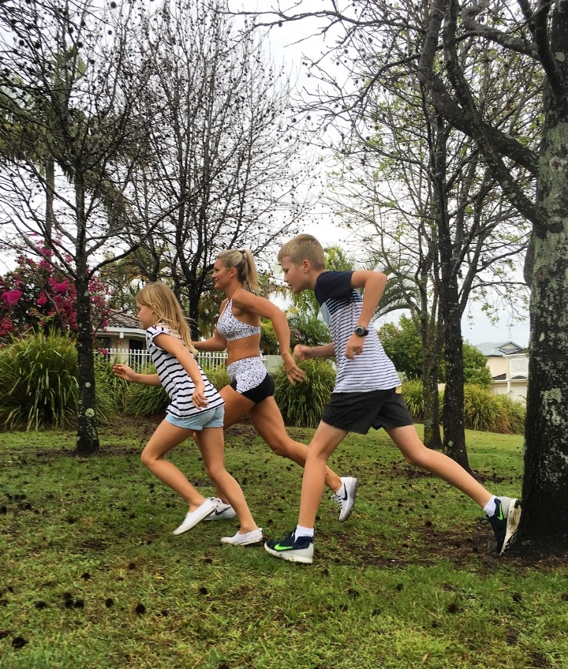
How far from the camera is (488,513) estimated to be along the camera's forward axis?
367cm

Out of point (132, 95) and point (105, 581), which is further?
point (132, 95)

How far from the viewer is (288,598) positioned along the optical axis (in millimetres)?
3056

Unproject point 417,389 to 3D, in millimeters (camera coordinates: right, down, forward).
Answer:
(4199, 1722, 18944)

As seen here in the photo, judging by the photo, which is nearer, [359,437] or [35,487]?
[35,487]

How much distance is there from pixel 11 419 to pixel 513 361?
44.8 metres

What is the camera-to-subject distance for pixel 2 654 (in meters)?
2.44

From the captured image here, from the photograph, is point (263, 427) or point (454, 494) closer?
point (263, 427)

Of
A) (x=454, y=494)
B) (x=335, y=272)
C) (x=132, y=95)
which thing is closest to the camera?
(x=335, y=272)

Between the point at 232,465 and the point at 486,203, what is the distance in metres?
5.92

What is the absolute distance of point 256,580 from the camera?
3.29 meters

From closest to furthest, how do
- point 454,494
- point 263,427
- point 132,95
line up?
point 263,427, point 454,494, point 132,95

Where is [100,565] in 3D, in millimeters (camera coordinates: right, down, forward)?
(-1060, 1333, 3469)

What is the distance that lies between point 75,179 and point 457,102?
15.2ft

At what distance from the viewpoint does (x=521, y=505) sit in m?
3.97

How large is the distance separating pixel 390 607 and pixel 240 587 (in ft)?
2.58

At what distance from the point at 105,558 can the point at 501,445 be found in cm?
1075

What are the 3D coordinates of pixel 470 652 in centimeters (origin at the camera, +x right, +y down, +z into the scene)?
(80, 137, 260)

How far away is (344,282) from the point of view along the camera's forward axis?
12.5ft

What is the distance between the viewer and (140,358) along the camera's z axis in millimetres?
18469

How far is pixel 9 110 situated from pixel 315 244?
144 inches

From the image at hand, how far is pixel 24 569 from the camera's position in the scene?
10.9 feet

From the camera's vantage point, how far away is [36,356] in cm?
1081
